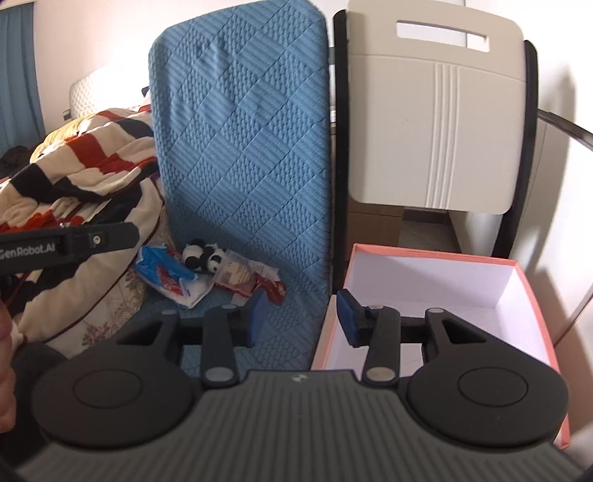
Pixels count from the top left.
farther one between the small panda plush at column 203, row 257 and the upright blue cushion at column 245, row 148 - The small panda plush
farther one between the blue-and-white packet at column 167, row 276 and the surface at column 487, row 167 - The blue-and-white packet at column 167, row 276
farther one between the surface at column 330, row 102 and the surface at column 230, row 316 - The surface at column 330, row 102
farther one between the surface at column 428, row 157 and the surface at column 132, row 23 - The surface at column 132, row 23
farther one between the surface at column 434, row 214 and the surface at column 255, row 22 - The surface at column 434, row 214
